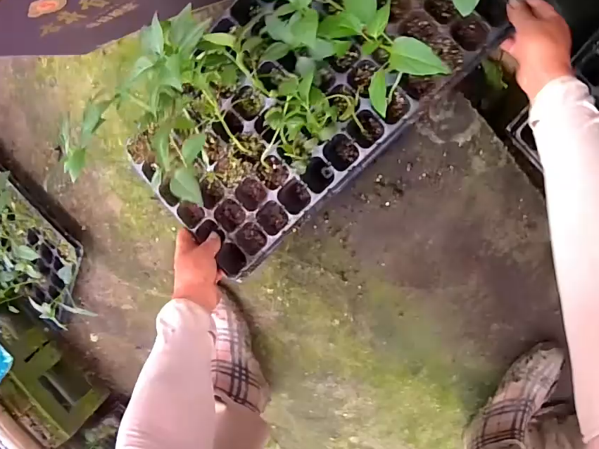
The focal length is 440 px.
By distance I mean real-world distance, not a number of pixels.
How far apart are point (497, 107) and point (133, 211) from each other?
611mm

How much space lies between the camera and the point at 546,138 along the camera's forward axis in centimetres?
33.1

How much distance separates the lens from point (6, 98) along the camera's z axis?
0.73 m

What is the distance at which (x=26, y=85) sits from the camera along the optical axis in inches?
27.58

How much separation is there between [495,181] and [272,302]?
1.269 ft

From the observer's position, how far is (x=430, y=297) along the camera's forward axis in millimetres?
617

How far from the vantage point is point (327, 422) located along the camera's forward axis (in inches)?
30.20

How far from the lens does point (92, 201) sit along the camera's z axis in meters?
0.73

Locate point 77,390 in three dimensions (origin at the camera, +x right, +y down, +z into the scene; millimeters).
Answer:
(-557, 414, 919)

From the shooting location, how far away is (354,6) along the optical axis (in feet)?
1.17

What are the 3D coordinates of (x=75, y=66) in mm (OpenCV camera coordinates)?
(-395, -260, 641)

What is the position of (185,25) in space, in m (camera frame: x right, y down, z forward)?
(-0.129, -0.213, 0.425)

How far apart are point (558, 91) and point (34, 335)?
1072 millimetres

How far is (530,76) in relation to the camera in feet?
1.17

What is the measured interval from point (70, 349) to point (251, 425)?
22.78 inches

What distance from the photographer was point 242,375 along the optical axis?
676 mm
